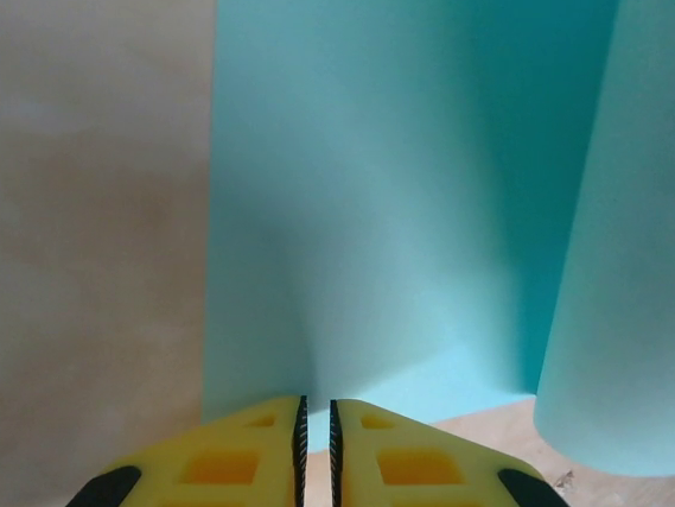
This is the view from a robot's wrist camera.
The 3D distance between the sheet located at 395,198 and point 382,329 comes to 2.8 cm.
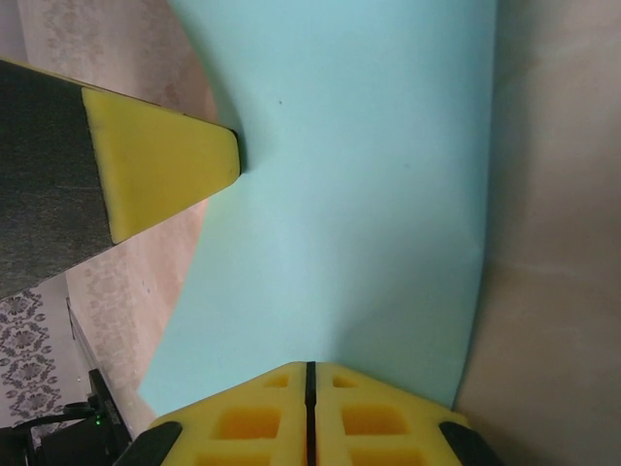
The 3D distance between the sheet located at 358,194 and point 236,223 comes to 5.6 cm.
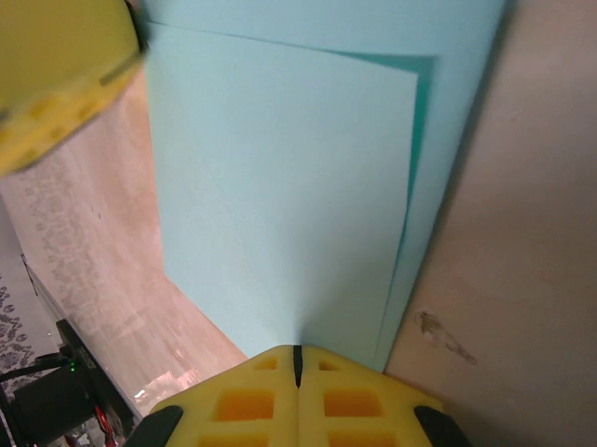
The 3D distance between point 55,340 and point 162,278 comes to 63.9 cm.
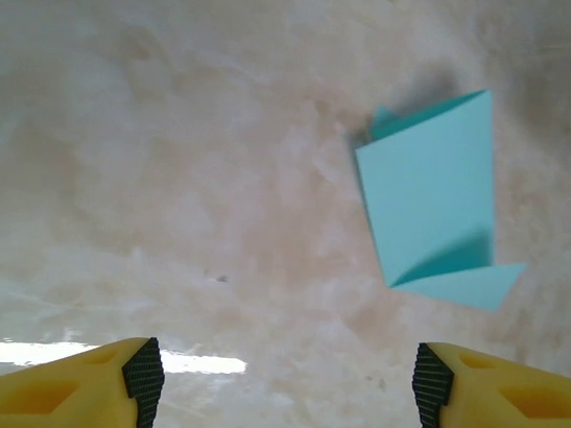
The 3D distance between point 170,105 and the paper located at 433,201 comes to 17.6 cm.
